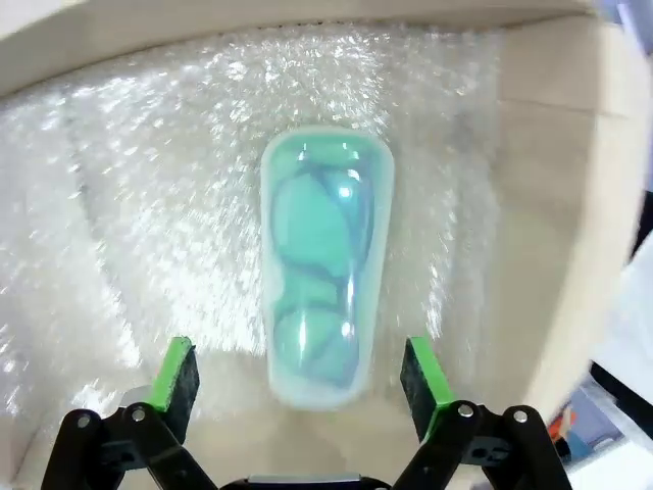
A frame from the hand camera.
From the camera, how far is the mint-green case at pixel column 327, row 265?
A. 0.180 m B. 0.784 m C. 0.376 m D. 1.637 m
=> A.
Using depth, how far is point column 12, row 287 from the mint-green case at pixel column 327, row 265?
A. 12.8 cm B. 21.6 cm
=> B.
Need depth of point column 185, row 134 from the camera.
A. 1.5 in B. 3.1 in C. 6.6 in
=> C.
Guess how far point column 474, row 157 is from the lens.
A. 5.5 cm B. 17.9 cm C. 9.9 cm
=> B.
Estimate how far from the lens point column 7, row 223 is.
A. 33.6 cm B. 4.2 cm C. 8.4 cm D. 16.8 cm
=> D.
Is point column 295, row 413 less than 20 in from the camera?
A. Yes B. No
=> A.
